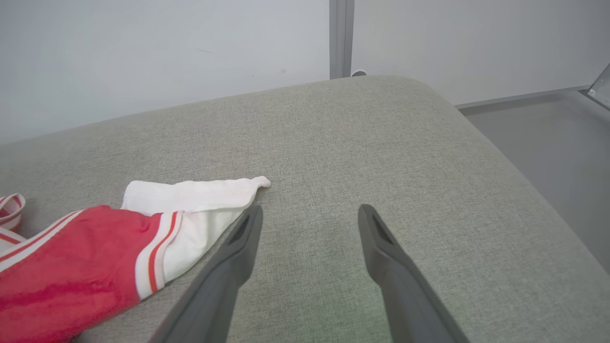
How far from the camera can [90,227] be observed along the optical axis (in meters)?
0.170

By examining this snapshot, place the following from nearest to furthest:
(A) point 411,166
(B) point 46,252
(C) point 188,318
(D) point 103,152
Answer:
(C) point 188,318 < (B) point 46,252 < (A) point 411,166 < (D) point 103,152

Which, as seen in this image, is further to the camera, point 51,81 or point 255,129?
point 51,81

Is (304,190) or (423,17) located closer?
(304,190)

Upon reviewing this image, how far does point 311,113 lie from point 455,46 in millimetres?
555

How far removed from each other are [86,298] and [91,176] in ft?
0.517

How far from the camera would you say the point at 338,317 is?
0.513 feet

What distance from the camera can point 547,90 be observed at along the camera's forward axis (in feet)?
2.602

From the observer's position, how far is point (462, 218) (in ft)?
0.651

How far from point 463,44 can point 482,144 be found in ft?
1.686

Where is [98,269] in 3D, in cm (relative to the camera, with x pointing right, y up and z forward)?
(-13.9, -6.7, 15.4)

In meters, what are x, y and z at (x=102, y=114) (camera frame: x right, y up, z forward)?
(-0.418, 0.117, 0.475)

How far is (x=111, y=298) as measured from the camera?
0.497ft

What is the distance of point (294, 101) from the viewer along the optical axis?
1.080 feet

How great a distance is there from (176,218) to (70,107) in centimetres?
47.9

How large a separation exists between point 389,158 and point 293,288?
0.158 metres

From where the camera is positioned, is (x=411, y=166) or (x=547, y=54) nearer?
(x=411, y=166)

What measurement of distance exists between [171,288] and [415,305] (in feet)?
0.576

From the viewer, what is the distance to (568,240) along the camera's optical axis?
0.602 ft

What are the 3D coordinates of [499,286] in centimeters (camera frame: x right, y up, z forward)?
(13.9, -8.2, 16.3)

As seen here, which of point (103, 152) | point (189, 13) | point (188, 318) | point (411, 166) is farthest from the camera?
point (189, 13)

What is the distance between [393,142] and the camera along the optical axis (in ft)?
0.866

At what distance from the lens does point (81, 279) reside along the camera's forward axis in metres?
0.147
